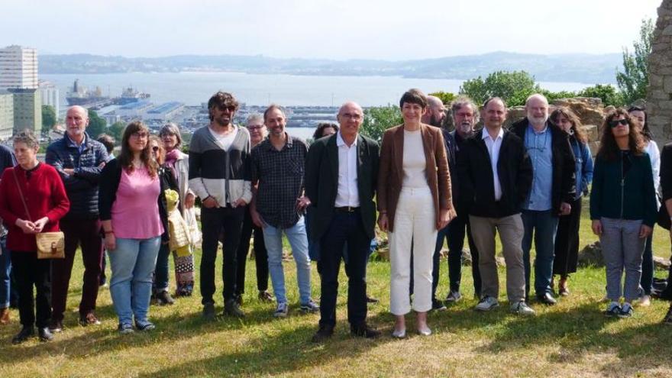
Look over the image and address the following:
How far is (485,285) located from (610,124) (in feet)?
6.05

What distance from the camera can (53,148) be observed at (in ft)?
22.7

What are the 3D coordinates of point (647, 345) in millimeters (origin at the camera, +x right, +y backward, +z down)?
(2419, -6031, 1214)

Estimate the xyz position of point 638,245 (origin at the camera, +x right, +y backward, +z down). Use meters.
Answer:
(2.66, -6.82, 0.50)

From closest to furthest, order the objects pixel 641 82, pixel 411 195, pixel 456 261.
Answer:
pixel 411 195 < pixel 456 261 < pixel 641 82

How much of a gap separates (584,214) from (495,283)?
866cm

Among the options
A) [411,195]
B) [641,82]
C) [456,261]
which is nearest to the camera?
[411,195]

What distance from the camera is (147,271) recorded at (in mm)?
6906

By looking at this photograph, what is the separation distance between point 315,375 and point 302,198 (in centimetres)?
195

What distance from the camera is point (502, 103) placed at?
6.91m

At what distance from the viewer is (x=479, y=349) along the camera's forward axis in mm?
6059

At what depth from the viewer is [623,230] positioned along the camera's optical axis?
681cm

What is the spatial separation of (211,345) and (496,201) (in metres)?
2.76

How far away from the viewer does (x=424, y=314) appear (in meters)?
6.48

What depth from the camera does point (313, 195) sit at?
6.40 meters

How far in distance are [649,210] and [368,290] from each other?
3.02 meters

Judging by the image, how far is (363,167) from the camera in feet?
20.7

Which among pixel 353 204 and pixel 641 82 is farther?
pixel 641 82

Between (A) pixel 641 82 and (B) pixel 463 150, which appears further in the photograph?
(A) pixel 641 82

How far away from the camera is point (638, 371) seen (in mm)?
5496

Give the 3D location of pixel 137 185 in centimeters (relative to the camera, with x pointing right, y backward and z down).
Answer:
(-169, -662, -3)

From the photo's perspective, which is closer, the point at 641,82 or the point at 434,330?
the point at 434,330

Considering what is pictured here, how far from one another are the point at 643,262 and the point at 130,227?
4.81 m
